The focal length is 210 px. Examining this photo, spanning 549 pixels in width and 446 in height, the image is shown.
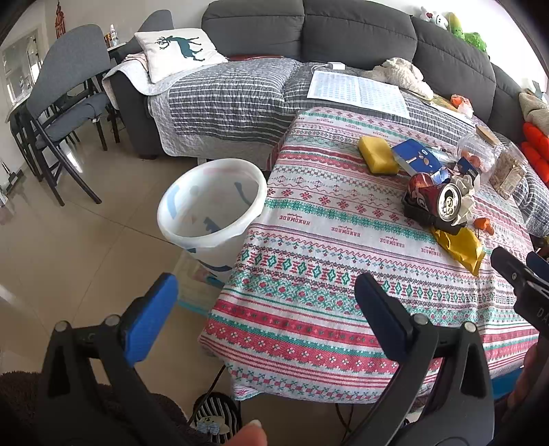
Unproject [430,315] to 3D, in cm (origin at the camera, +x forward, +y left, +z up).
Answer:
(17.7, -20.1, -12.1)

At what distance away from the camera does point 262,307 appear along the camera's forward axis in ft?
0.67

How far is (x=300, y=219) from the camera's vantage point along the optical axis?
0.28 m

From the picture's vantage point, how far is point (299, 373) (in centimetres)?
15.9

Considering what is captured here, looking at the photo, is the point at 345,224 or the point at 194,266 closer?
the point at 345,224

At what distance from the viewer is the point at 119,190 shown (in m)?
0.82

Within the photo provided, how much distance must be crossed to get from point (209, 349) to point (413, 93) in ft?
2.89

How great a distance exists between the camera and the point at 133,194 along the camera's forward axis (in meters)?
0.79

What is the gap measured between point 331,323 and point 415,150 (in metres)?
0.33

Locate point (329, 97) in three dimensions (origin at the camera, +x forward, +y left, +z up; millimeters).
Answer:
(477, -168, 313)

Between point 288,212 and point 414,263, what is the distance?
0.19 m

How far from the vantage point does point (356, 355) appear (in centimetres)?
16.4

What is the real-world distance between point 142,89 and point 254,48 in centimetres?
57.3

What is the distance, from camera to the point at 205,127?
671 mm

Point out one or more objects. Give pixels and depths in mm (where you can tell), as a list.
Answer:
- blue box (415, 158): 289 mm
- yellow sponge (377, 154): 326 mm
- crushed red can (436, 199): 194 mm
- yellow wrapper (460, 245)
- white bin (213, 202): 436 mm

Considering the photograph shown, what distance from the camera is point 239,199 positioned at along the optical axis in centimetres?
43.8

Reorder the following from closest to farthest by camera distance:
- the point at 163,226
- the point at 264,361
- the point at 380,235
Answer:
the point at 264,361, the point at 380,235, the point at 163,226

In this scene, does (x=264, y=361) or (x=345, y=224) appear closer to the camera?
(x=264, y=361)
